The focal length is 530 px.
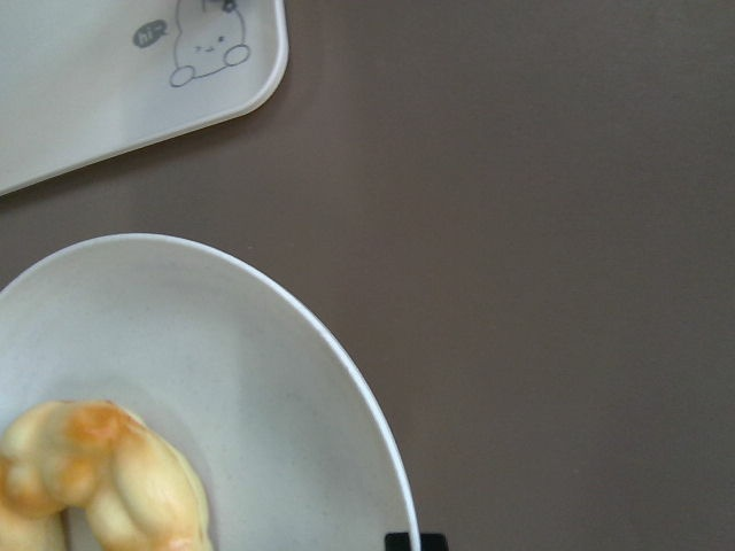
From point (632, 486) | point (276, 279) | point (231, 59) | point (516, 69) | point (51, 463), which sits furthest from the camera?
point (231, 59)

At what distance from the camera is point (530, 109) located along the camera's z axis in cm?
23.6

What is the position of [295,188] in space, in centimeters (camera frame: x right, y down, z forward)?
(-3.8, -4.5, 27.8)

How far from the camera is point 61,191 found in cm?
34.6

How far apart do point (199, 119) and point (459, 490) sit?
0.237 m

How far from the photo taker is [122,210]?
0.323 m

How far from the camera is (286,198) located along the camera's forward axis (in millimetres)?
280

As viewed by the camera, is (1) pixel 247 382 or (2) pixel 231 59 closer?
(1) pixel 247 382

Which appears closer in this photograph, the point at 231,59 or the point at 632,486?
the point at 632,486

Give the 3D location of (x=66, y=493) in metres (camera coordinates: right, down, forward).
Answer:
(-0.101, 0.074, 0.177)

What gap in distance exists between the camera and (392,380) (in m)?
0.249

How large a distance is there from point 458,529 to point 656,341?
0.377 feet

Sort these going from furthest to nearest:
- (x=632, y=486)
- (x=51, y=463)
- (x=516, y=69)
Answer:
(x=516, y=69), (x=632, y=486), (x=51, y=463)

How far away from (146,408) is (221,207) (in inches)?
5.06

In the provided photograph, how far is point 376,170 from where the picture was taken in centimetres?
26.2

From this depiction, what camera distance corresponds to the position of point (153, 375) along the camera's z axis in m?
0.202

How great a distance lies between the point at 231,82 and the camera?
0.299m

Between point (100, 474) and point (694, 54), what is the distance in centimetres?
27.3

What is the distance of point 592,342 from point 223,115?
0.722ft

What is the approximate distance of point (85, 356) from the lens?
0.683 ft

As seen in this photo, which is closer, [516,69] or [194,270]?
[194,270]

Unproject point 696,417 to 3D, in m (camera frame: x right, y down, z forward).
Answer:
(0.125, 0.055, 0.202)

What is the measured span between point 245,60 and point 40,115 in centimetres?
16.4
